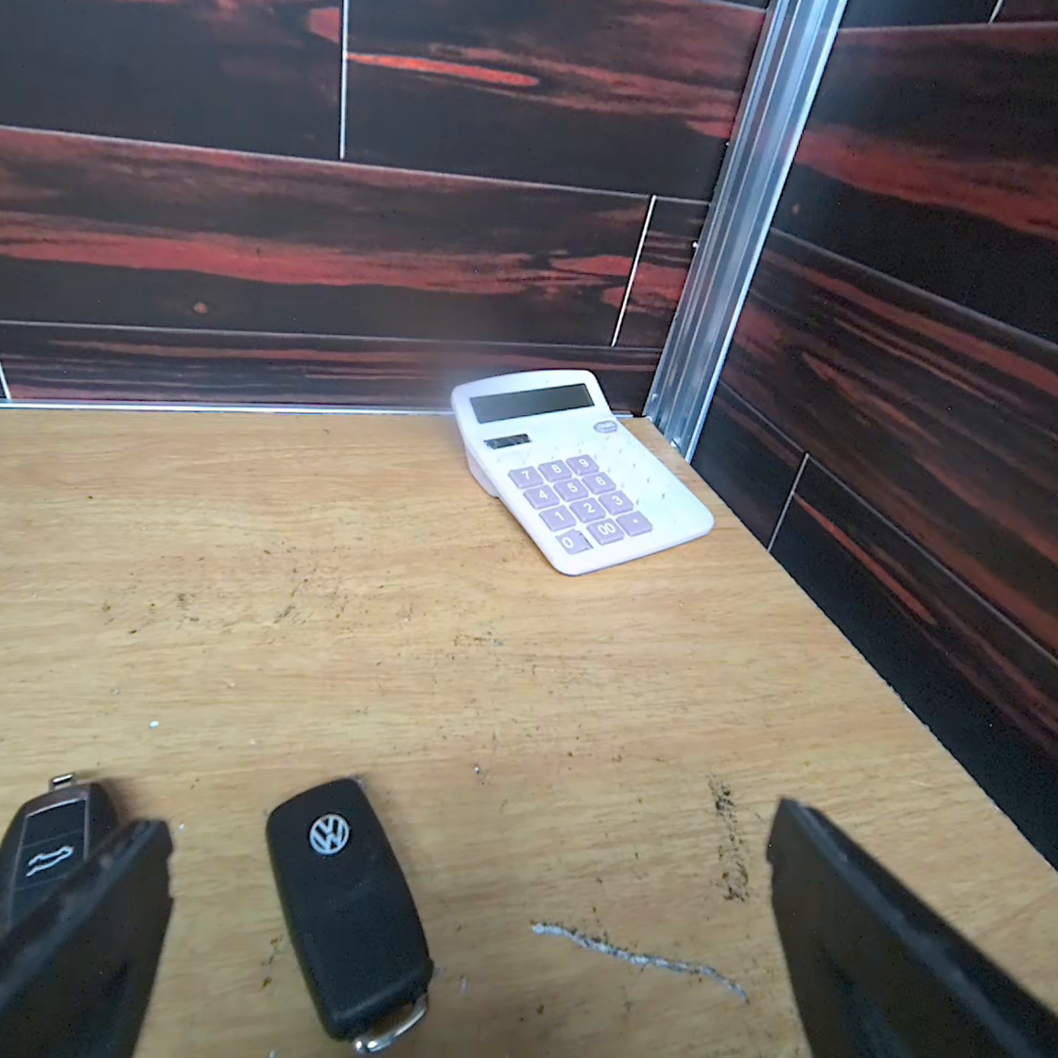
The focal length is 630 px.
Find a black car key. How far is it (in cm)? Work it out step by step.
Pixel: (347, 902)
Edge pixels: (291, 939), (410, 896)
Apparent size = √((410 − 291)² + (939 − 896)²) = 127 px
Actual size ≈ 3.5 cm
Depth = focal length × actual size / apparent size = 630 × 3.5 / 127 = 17.4 cm
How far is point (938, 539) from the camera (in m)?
0.345
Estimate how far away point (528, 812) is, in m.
0.234
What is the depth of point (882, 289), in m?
0.377
